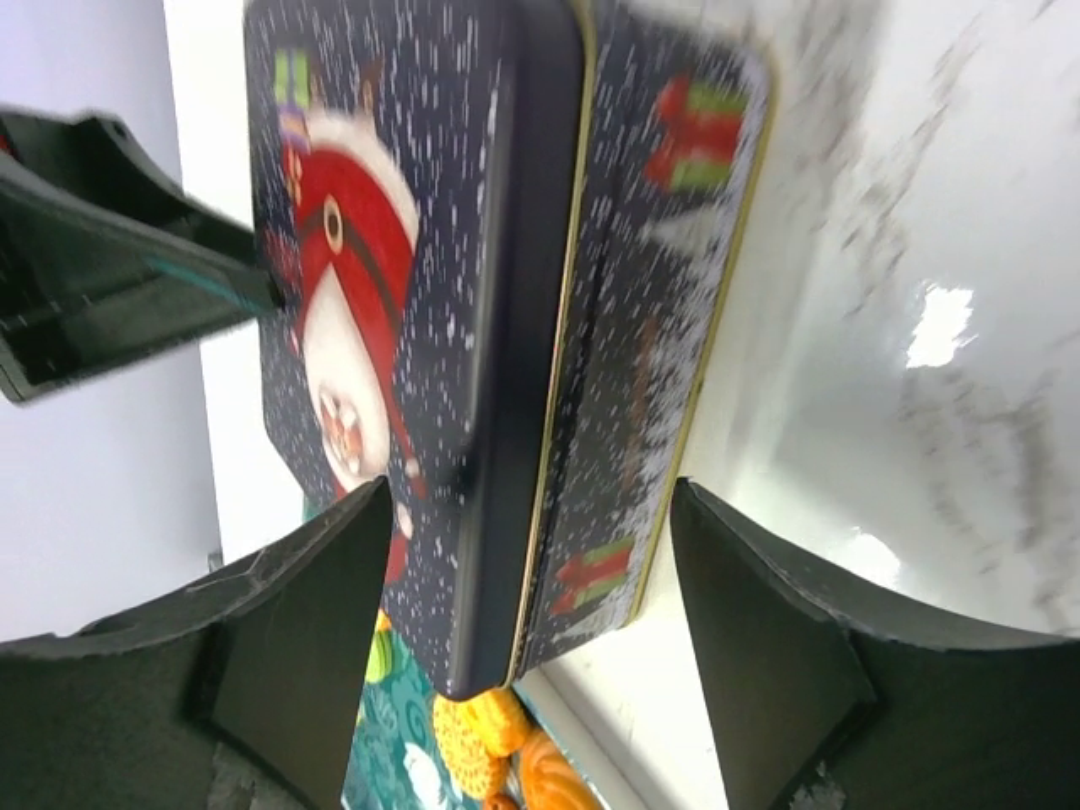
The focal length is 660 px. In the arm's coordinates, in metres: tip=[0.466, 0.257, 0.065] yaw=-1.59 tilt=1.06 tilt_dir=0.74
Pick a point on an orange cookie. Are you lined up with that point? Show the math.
Orange cookie: pixel (478, 772)
Spot straight below the gripper: (528, 498)
Gap right in the image ≈ -0.094 m
Gap up in the image ≈ -0.154 m
Image right, in the arm's axes = (cos(yaw), sin(yaw)) = (cos(-1.59), sin(-1.59)) = (-0.019, -1.000)
Image up, in the arm's axes = (-sin(yaw), cos(yaw)) = (1.000, -0.019)
Move = gap right × image right + gap up × image up = -0.094 × (-0.019, -1.000) + (-0.154) × (1.000, -0.019) = (-0.152, 0.097) m
New position = tip + move = (0.466, 0.257) + (-0.152, 0.097) = (0.314, 0.354) m
Distance to move = √((-0.152)² + 0.097²) = 0.180 m
Lined up (within 0.02 m)? 0.180 ≥ 0.02, so no
